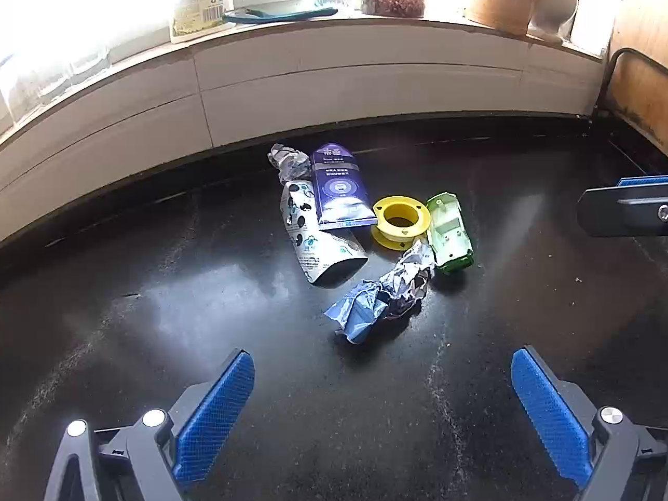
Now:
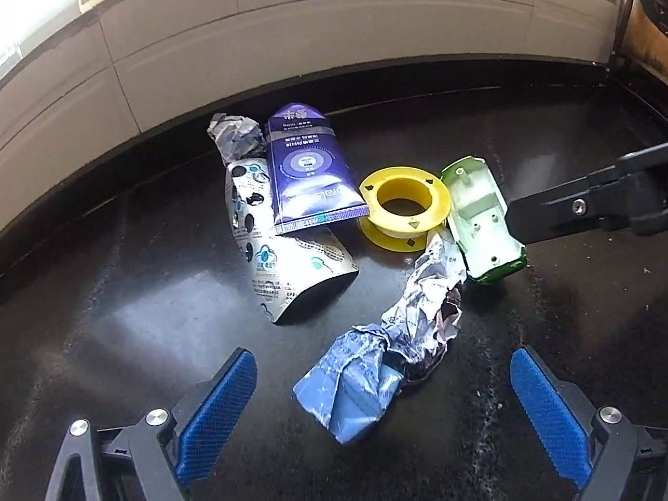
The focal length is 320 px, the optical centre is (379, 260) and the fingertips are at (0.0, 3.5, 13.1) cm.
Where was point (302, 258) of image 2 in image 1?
[334, 245]
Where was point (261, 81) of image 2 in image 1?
[309, 122]
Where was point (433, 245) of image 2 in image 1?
[415, 246]
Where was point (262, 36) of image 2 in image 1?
[314, 90]
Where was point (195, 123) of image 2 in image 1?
[258, 147]
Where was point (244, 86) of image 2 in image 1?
[297, 125]
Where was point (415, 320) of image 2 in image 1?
[398, 282]
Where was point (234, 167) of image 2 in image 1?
[291, 185]
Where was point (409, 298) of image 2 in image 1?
[396, 271]
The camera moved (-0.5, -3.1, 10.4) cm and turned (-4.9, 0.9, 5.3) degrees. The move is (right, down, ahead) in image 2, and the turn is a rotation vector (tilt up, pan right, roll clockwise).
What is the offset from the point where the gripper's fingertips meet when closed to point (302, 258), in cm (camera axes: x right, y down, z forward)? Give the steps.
Same point in image 1: (334, 245)
Lens distortion: small
Without the rotation = (334, 245) rotated by (4.9, -0.9, -5.3) degrees = (326, 222)
Disparity in y = 222 - 258 = -36 px
Pixels from centre = 222 - 260 = -38 px
Depth = (focal length × move down - pixels from centre × move ahead) / disparity = (320 × (-3.1) - (-38) × 10.4) / (-36) = (-992 - (-395.2)) / (-36) = -596.8 / (-36) = 16.6 cm
Right of the camera = (x - centre x) × depth / focal length = (302 - 379) × 16.6 / 320 = -4.0 cm
Down from the camera = (y - centre y) × depth / focal length = (258 - 260) × 16.6 / 320 = -0.1 cm
Offset = (right, down, depth) - fingertips = (-4.0, -0.1, 16.6) - (0.0, 3.5, 13.1) = (-4.0, -3.6, 3.5) cm
Would the fingertips close on that exact spot? no
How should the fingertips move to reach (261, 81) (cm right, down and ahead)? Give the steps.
Same point in image 1: (309, 122)
Lens distortion: too large to triangulate
Estimated depth ≈ 23.4 cm
Right of the camera ≈ -10.3 cm
Down from the camera ≈ -15.7 cm
Offset = (right, down, depth) - fingertips = (-10.3, -15.7, 23.4) - (0.0, 3.5, 13.1) = (-10.3, -19.2, 10.3) cm
Would the fingertips close on that exact spot? no
